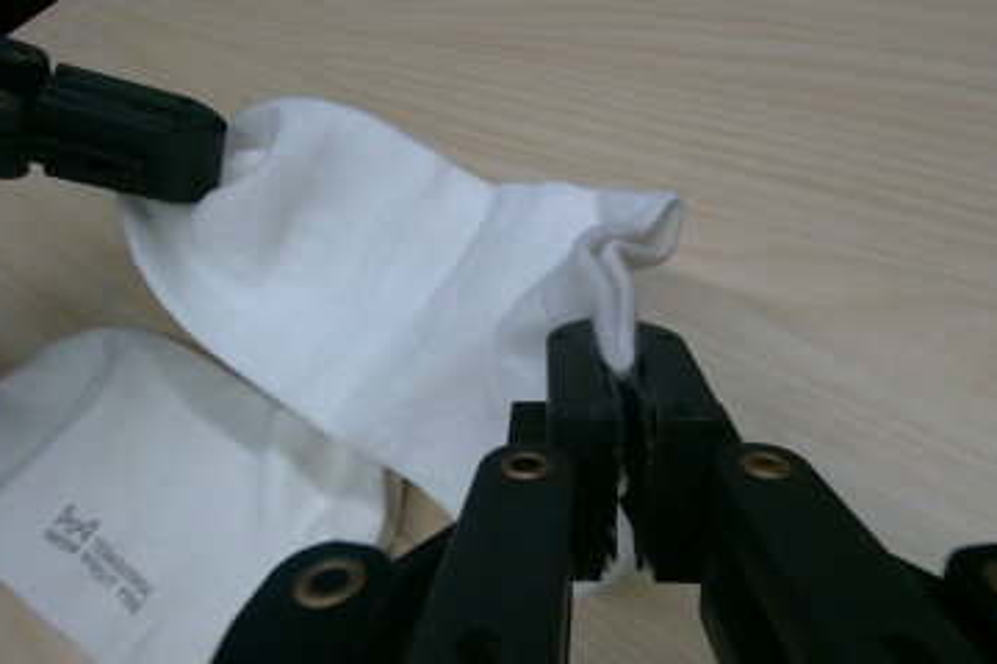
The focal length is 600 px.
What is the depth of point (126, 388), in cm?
20.4
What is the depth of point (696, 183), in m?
0.205
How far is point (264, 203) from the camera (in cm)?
16.6
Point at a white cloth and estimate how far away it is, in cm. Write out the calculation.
Pixel: (375, 278)
Edges: (341, 437), (419, 146)
Size in the image = √((419 - 341)² + (437 - 146)²) = 301 px
Real size ≈ 8.8 cm
Depth = focal length · real size / size in the image = 600 · 8.8 / 301 = 17.5 cm
